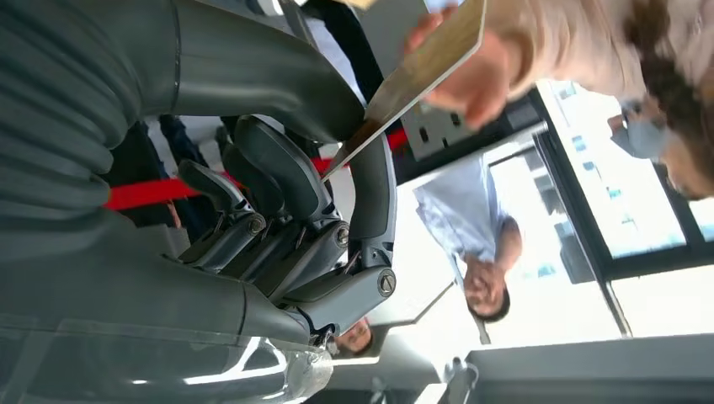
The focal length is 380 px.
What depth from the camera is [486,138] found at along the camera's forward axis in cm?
128.6
